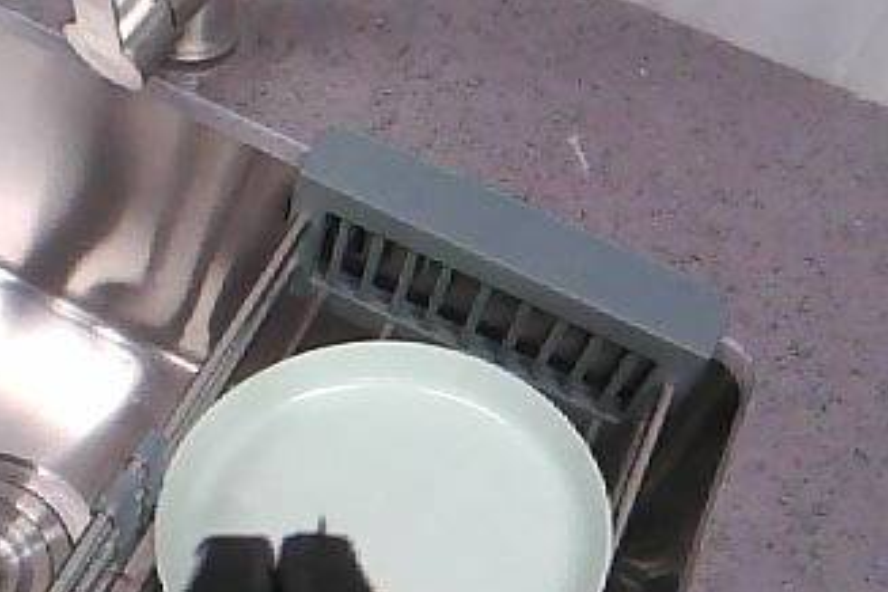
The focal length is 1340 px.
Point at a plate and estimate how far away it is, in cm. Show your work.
Location: (419, 449)
Endpoints: (191, 431), (600, 585)
Span in pixels = √((600 - 191)² + (585 - 431)²) = 437 px
True span ≈ 17.7 cm
Distance = focal length × true span / span in pixels = 1340 × 17.7 / 437 = 54.3 cm
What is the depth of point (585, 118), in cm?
62.7
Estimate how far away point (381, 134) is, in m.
0.609
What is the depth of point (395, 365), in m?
0.595
